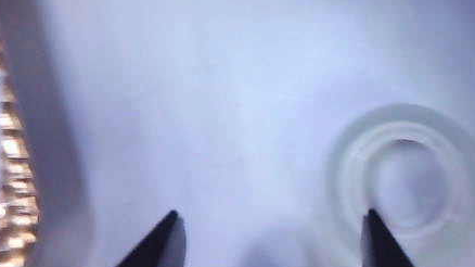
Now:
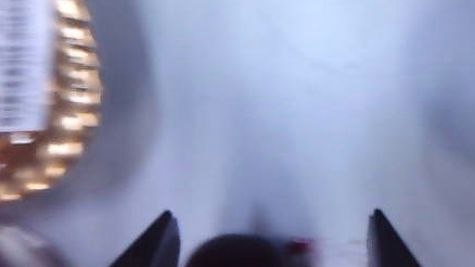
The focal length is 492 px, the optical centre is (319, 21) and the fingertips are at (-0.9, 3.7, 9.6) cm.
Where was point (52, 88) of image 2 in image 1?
out of view
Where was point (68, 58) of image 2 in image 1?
[13, 189]
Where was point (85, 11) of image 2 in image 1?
[24, 150]
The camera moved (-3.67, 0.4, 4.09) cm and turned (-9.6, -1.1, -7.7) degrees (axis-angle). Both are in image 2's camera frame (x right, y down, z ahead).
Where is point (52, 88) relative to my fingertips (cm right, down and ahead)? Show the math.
Same point in image 1: out of view, so can't triangulate
Depth by eye ~ 12.5 cm
Right of the camera = (x - centre x) * depth / focal length = (52 - 319) * 12.5 / 492 = -6.8 cm
Down from the camera = (y - centre y) * depth / focal length = (88 - 21) * 12.5 / 492 = 1.7 cm
From the fingertips = (right, down, depth) - fingertips = (-6.8, 1.7, 12.5) - (-0.9, 3.7, 9.6) = (-5.9, -2.0, 2.9) cm
Would closing now pinch that exact spot? no
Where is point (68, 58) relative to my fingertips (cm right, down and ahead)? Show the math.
Same point in image 1: (13, 189)
Lens distortion: small
Corrected for the turn = (13, 189) rotated by (9.6, 1.1, 7.7) degrees = (23, 61)
Disparity in x = 23 - 68 = -45 px
Pixels from centre = 23 - 319 = -296 px
Depth = (focal length * move right - pixels from centre * move ahead) / disparity = (492 * (-3.67) - (-296) * 4.09) / (-45) = (-1805.64 - (-1210.64)) / (-45) = -595 / (-45) = 13.2 cm
Right of the camera = (x - centre x) * depth / focal length = (68 - 319) * 13.2 / 492 = -6.7 cm
Down from the camera = (y - centre y) * depth / focal length = (58 - 21) * 13.2 / 492 = 1.0 cm
From the fingertips = (right, down, depth) - fingertips = (-6.7, 1.0, 13.2) - (-0.9, 3.7, 9.6) = (-5.8, -2.7, 3.6) cm
Would closing now pinch that exact spot? no
